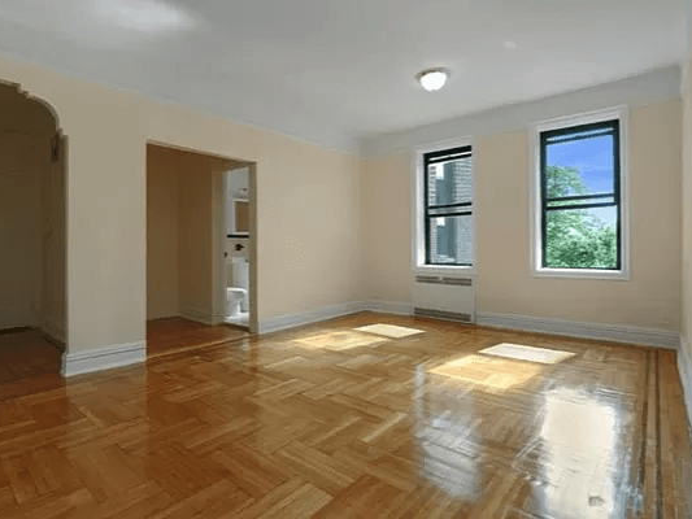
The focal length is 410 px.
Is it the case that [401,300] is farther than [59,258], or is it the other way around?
[401,300]

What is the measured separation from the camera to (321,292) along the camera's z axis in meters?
5.44

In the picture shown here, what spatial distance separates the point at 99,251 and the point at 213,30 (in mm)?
1943

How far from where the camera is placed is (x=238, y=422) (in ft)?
7.32

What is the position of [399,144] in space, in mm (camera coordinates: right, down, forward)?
(745, -1626, 5795)

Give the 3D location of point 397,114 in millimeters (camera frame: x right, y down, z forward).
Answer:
(638, -1798, 5086)

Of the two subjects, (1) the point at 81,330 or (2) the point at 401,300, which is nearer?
(1) the point at 81,330

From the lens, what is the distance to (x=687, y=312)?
3279mm

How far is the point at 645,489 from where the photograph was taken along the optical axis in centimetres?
164

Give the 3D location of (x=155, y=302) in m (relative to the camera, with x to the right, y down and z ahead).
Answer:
(-2.66, 0.60, 5.53)

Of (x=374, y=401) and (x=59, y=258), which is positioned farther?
(x=59, y=258)

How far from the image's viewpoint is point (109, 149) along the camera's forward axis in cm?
328

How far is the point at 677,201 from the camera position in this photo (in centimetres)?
389

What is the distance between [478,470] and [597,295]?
3.32 m

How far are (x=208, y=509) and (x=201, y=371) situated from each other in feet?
5.99

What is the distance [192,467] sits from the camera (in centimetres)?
175

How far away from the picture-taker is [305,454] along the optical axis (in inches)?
74.3

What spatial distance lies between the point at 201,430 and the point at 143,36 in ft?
9.26

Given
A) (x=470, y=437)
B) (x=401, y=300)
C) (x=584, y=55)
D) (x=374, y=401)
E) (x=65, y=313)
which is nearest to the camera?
(x=470, y=437)

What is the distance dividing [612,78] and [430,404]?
12.2 feet

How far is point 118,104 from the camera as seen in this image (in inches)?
132

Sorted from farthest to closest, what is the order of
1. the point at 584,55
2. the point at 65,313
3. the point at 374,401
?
the point at 584,55, the point at 65,313, the point at 374,401

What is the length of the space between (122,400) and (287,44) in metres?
2.87
